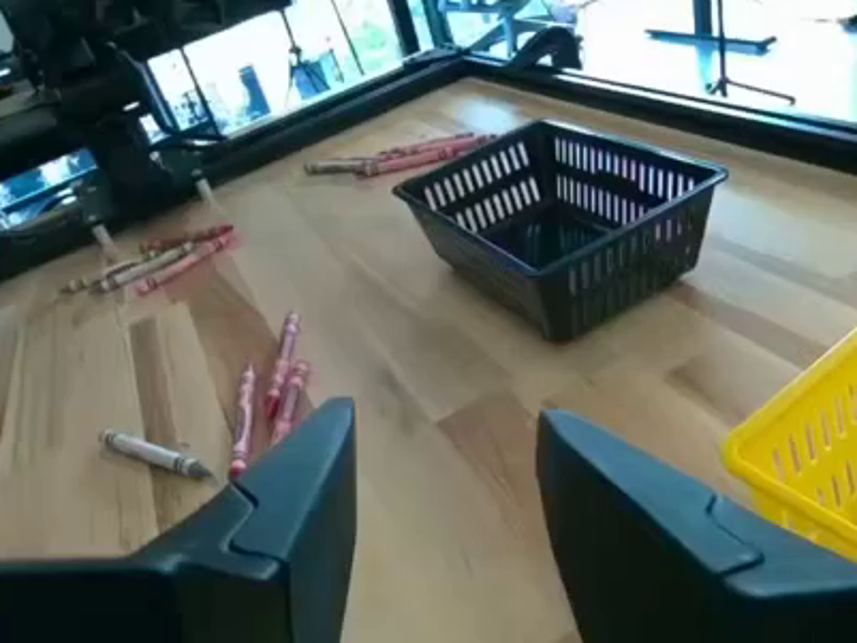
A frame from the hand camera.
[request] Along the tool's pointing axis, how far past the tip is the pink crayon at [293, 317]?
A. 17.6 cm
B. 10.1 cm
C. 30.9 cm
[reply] C.
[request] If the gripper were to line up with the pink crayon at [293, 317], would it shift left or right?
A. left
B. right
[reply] A.
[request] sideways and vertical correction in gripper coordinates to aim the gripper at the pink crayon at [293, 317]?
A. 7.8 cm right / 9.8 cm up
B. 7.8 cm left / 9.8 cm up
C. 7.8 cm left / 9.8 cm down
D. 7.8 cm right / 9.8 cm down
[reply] C.
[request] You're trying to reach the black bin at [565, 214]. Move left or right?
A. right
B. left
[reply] A.
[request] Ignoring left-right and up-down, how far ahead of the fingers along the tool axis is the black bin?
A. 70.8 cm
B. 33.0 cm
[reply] B.
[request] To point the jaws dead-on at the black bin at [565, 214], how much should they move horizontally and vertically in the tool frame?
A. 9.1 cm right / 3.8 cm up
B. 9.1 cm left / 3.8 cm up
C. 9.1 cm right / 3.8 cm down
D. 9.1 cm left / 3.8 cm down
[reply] C.
